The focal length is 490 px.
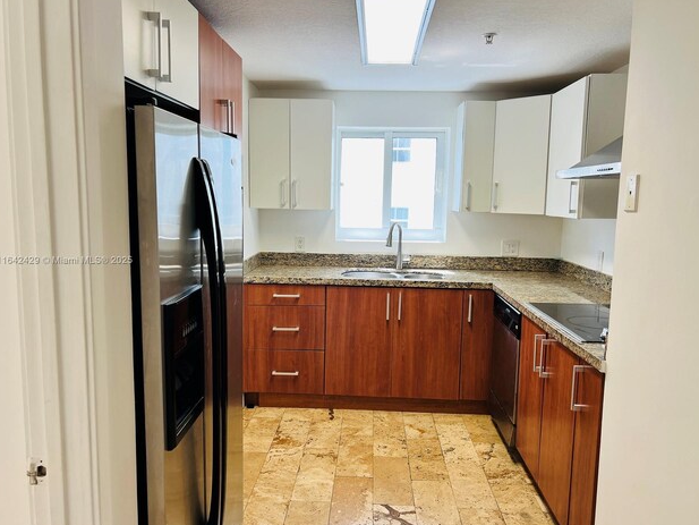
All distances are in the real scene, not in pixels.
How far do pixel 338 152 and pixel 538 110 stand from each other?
145 centimetres

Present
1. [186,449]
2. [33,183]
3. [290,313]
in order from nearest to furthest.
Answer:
[33,183] < [186,449] < [290,313]

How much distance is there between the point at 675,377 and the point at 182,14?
1.86m

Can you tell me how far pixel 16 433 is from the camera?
72 centimetres

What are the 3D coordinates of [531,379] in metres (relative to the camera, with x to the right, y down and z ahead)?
(0.86, 0.55, 2.30)

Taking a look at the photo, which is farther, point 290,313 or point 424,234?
point 424,234

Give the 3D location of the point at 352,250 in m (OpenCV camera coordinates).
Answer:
(0.03, -0.10, 3.76)

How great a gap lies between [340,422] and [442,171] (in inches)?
78.1

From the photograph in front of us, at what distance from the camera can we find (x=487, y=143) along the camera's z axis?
131 inches

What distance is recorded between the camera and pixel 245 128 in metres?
3.35

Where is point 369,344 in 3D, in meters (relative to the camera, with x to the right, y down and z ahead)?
(0.13, 0.53, 3.15)

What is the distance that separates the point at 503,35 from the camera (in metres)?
2.31

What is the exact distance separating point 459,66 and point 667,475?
240 centimetres

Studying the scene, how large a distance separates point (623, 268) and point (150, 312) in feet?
4.28

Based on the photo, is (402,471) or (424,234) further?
(424,234)

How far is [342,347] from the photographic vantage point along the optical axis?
10.4ft

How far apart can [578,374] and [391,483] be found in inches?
43.5

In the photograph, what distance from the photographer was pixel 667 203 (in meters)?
1.21

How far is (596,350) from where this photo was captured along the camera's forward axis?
1640 millimetres

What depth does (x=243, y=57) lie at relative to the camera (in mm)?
2817

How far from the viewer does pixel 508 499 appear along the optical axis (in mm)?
2263

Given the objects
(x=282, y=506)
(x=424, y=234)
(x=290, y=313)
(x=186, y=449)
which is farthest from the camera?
(x=424, y=234)

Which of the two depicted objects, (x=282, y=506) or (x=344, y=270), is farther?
(x=344, y=270)
